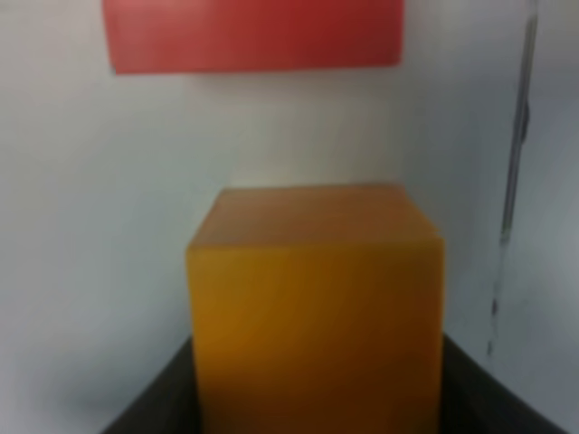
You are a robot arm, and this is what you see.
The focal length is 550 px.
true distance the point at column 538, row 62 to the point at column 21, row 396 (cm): 14.3
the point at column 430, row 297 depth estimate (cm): 8.8
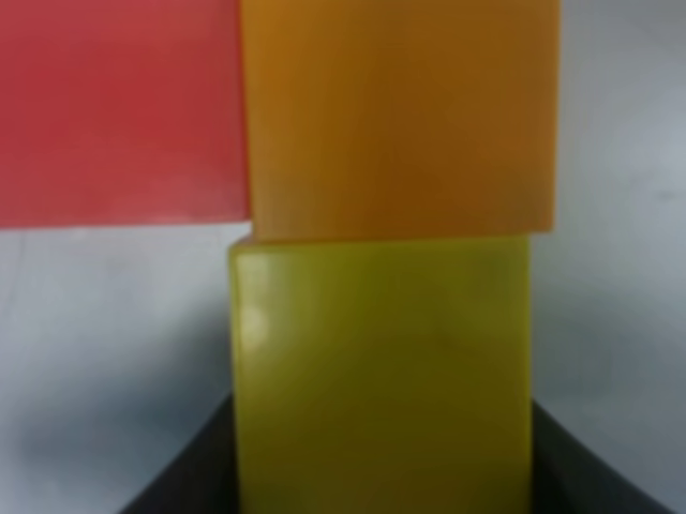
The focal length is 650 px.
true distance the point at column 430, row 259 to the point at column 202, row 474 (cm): 4.3
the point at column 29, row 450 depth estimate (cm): 12.9
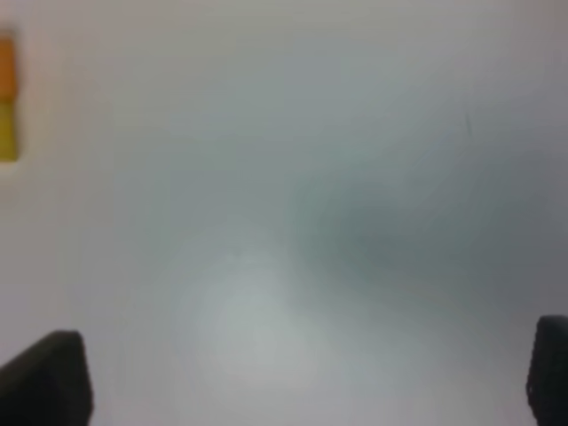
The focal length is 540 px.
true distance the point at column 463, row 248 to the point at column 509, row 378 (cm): 7.4
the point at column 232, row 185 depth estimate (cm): 32.1
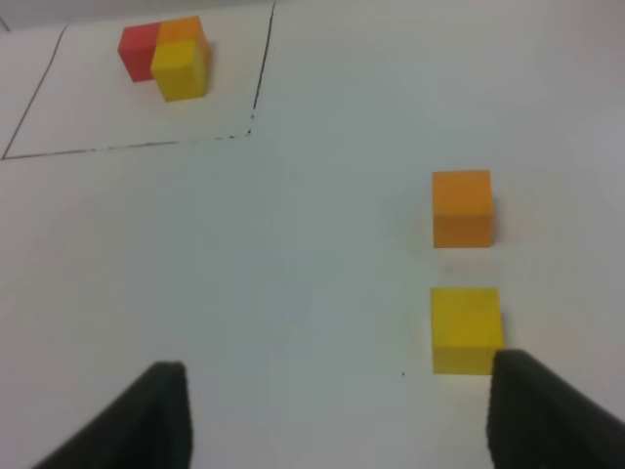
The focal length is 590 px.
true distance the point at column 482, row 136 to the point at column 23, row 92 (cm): 48.0
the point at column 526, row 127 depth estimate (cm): 50.6
